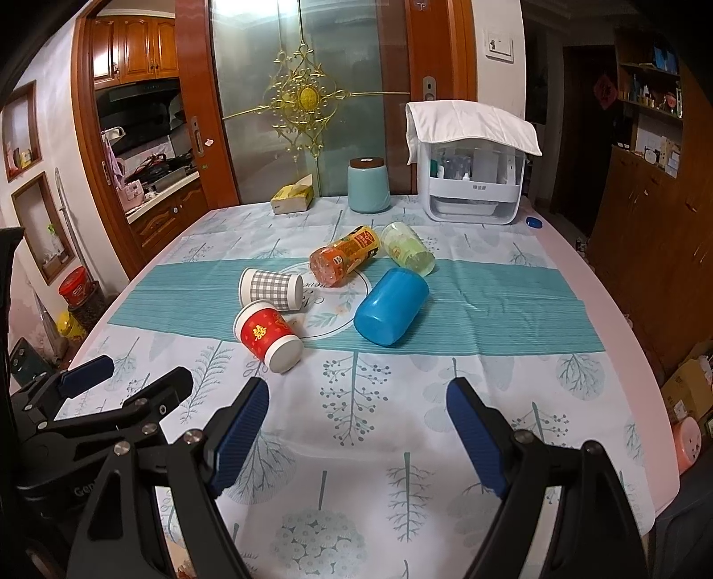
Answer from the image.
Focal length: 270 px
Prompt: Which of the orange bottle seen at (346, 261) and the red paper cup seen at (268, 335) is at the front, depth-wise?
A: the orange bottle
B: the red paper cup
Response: B

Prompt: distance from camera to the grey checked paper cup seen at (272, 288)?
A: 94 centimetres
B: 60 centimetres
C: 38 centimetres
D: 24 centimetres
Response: C

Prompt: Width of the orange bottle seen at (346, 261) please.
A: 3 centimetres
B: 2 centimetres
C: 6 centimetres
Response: C

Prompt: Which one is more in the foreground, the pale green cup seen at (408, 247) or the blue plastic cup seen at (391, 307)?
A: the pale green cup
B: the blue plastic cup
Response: B

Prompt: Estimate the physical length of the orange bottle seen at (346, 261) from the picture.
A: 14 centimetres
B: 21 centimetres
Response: A

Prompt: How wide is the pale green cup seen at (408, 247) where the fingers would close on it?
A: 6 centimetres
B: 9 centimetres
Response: A

